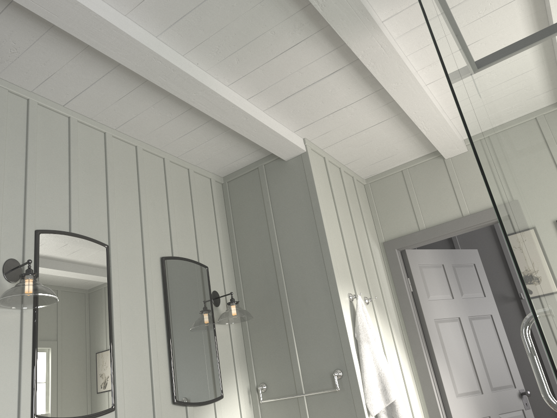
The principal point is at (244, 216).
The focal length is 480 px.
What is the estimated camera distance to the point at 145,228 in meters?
2.85

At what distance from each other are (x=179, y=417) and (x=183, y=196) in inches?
54.9

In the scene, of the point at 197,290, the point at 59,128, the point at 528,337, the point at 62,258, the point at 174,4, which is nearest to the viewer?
the point at 528,337

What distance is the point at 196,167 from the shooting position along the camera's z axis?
137 inches

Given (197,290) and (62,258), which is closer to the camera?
(62,258)

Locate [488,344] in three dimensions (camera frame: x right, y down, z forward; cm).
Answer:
(192, 101, 379)

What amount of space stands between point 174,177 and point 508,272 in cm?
329

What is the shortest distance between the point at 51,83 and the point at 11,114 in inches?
10.1

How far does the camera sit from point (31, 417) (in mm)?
1949

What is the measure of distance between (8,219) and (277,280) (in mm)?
1721

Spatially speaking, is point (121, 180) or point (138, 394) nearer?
point (138, 394)

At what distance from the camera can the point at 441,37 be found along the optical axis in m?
0.94

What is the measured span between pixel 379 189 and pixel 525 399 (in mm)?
1962

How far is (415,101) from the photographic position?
2933 mm

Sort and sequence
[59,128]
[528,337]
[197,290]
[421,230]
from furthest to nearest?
1. [421,230]
2. [197,290]
3. [59,128]
4. [528,337]

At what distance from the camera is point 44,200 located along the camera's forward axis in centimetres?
237

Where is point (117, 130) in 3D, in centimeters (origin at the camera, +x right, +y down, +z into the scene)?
(-78, -53, 294)

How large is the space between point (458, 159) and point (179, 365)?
2.60 meters

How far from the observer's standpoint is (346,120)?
3.21 metres

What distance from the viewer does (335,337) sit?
290 cm

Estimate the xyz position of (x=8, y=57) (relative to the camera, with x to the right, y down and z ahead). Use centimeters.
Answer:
(-111, -75, 226)

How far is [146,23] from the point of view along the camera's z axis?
2.19 m

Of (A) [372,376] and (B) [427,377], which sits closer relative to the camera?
(A) [372,376]
